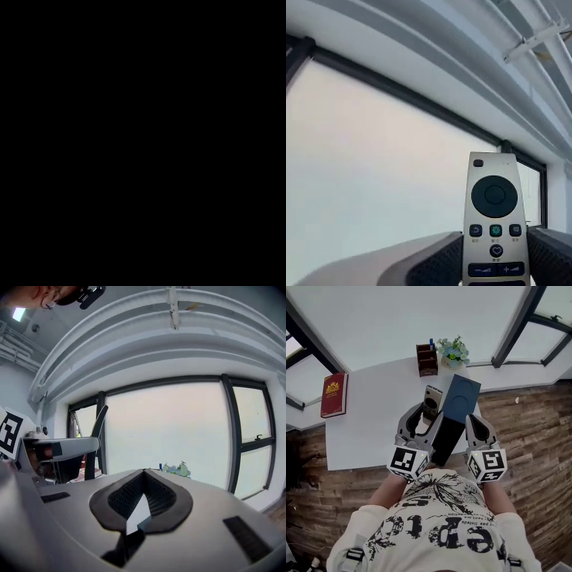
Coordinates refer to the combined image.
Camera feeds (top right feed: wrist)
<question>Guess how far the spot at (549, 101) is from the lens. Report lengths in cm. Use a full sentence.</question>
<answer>Along the camera's viewing axis, the spot at (549, 101) is 88.1 cm out.</answer>
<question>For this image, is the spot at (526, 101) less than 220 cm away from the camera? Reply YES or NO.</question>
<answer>YES</answer>
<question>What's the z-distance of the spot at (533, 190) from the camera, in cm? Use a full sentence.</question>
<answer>The spot at (533, 190) sits 136.1 cm from the camera.</answer>
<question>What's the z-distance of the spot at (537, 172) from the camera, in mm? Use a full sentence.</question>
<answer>In camera coordinates, the spot at (537, 172) has a depth of 1477 mm.</answer>
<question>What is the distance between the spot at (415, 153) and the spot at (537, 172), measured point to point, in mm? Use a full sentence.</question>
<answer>The distance separating the spot at (415, 153) and the spot at (537, 172) is roughly 1555 mm.</answer>
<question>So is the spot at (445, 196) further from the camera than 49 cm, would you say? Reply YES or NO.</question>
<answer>YES</answer>
